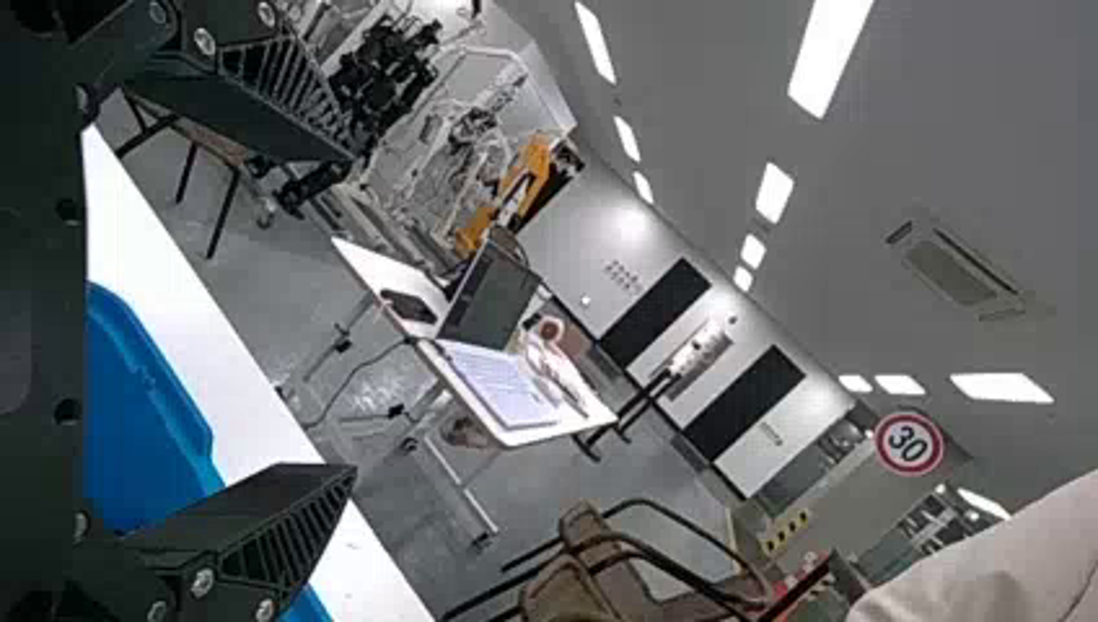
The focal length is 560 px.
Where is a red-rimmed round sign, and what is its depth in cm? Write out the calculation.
Location: (910, 439)
Opposite edges: (876, 444), (943, 444)
Apparent size = 943 − 876 = 67 px
True size ≈ 46.9 cm
Depth = focal length × true size ÷ apparent size = 560 × 46.9 ÷ 67 = 392.0 cm
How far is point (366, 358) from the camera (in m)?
2.66
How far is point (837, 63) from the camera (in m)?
2.86
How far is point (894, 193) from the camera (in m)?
3.57
